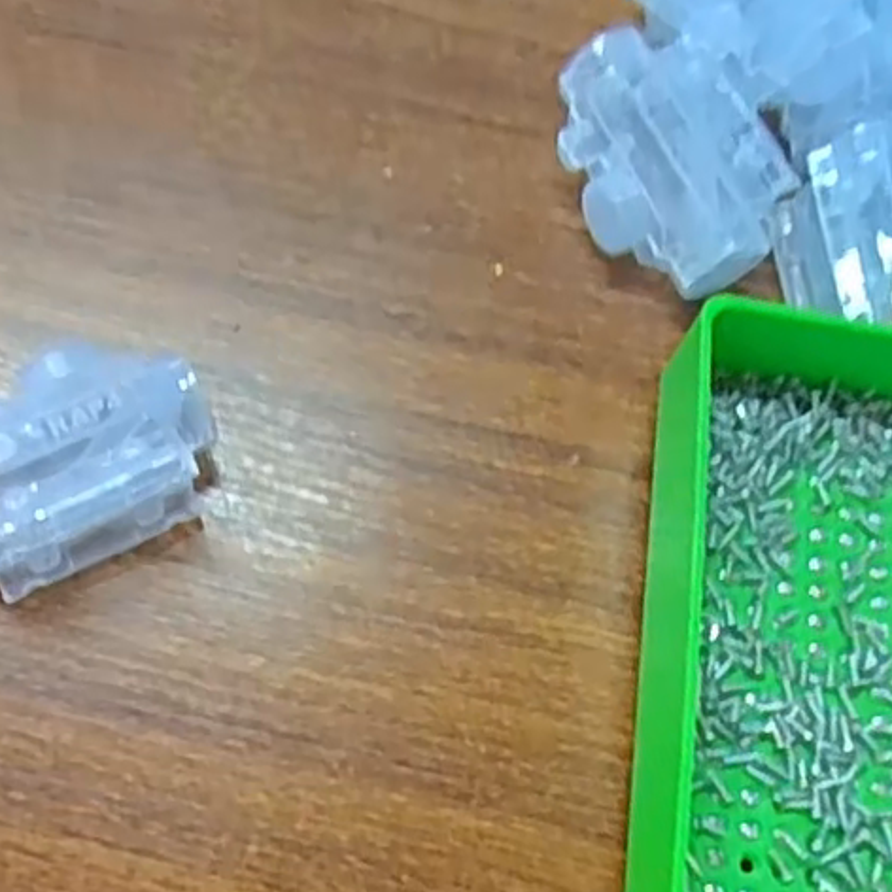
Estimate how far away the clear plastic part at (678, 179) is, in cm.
29.2
